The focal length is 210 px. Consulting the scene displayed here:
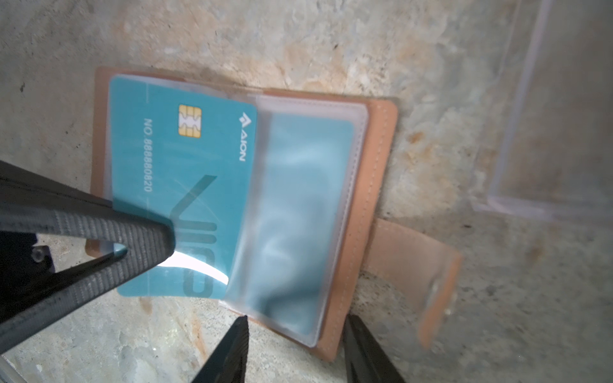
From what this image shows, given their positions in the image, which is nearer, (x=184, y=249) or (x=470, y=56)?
(x=470, y=56)

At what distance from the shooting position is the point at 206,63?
0.369 feet

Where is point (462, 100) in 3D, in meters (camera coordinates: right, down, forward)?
(0.061, -0.035, 0.079)

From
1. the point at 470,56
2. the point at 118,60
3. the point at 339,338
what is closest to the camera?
the point at 470,56

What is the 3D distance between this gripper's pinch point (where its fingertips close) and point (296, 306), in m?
0.011

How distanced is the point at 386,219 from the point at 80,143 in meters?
0.201

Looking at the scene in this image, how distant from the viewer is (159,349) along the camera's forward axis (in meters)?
0.139

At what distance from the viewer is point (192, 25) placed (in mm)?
114

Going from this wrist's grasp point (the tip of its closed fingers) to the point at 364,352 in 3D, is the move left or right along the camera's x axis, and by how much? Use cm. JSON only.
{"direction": "right", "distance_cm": 2.2}

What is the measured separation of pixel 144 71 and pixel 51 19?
9.6cm

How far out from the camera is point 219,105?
8.8 centimetres

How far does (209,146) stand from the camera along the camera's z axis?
92 millimetres

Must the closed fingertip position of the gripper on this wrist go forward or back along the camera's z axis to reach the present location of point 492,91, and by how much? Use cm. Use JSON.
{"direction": "back", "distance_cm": 1.9}

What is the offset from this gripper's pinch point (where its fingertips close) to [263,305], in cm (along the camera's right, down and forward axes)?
(-1.8, -0.1, 1.6)

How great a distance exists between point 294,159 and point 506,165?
0.261 ft

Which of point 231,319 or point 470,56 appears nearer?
point 470,56

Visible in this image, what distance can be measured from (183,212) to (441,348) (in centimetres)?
12.2

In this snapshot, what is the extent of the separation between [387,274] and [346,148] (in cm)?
5.2

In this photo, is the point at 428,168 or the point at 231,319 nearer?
the point at 428,168

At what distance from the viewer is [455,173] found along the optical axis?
0.082 m

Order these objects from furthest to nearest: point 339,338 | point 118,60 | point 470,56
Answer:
point 118,60, point 339,338, point 470,56

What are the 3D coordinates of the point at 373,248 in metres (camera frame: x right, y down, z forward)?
(0.033, 0.018, 0.092)

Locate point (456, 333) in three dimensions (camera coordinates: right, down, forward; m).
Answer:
(0.064, 0.049, 0.086)

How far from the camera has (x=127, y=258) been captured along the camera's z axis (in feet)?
0.301

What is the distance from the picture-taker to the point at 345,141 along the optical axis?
0.300ft

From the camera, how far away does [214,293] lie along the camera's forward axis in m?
0.112
